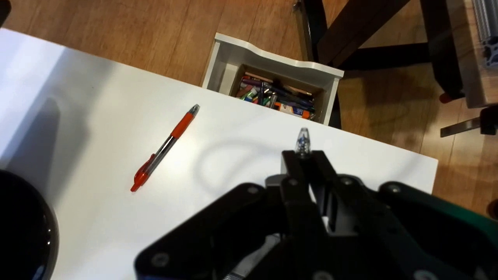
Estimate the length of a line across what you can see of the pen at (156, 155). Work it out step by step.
True size ≈ 14.0 cm
Edges: (130, 190), (196, 104)
Size in the image = √((196 - 130)² + (190 - 104)²) = 108 px
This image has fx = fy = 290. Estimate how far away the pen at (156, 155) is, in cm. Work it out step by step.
Depth = focal length · true size / size in the image = 290 · 14.0 / 108 = 37.6 cm
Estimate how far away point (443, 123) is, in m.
1.19
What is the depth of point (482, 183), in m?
1.18
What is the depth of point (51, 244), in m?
0.35
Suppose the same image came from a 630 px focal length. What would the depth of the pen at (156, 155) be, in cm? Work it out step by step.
Depth = focal length · true size / size in the image = 630 · 14.0 / 108 = 81.7 cm
